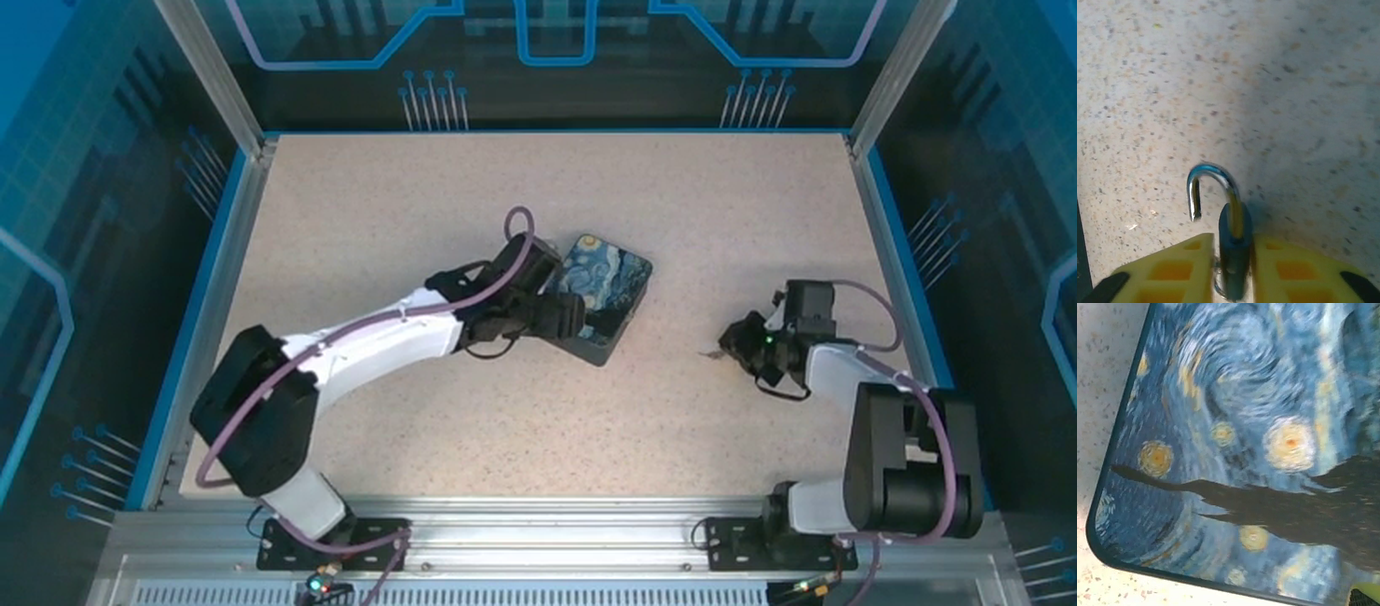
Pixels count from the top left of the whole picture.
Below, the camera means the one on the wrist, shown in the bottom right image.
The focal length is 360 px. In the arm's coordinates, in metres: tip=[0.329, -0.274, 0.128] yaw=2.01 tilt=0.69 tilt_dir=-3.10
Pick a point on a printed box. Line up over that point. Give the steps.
Printed box: pixel (1276, 431)
Going straight down, the gripper lands at: (1175, 580)
Gap right in the picture: about 0.039 m
Gap up in the picture: about 0.056 m
Picture right, in the arm's axes = (cos(yaw), sin(yaw)) = (cos(2.01), sin(2.01)) = (-0.425, 0.905)
Picture up, in the arm's axes = (-sin(yaw), cos(yaw)) = (-0.905, -0.425)
Move = gap right * picture right + gap up * picture up = 0.039 * (-0.425, 0.905) + 0.056 * (-0.905, -0.425) = (-0.067, 0.011) m
Goal = tip + move = (0.329, -0.274) + (-0.067, 0.011) = (0.262, -0.263) m
Length of the move = sqrt((-0.067)^2 + 0.011^2) = 0.068 m
Lined up before moving (within 0.02 m)? 0.068 >= 0.02, so no
